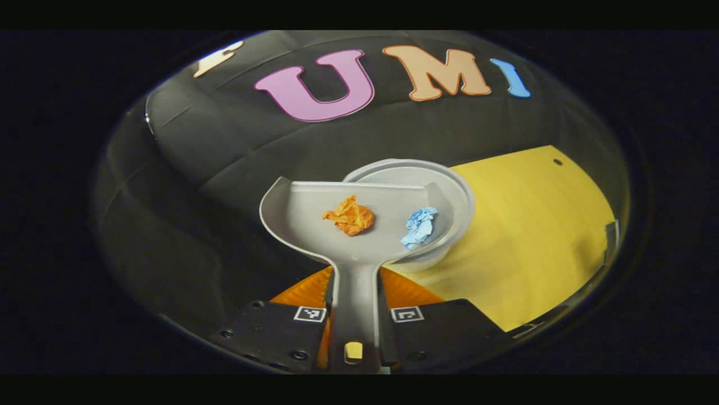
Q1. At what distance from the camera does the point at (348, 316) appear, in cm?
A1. 9.1 cm.

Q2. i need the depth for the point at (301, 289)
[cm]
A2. 9.4 cm.

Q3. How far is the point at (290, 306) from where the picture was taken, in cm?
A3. 7.0 cm.

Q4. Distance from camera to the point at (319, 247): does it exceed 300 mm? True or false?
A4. False.

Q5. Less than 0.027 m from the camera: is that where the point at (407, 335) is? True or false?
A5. False.

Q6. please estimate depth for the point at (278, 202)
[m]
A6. 0.181 m.

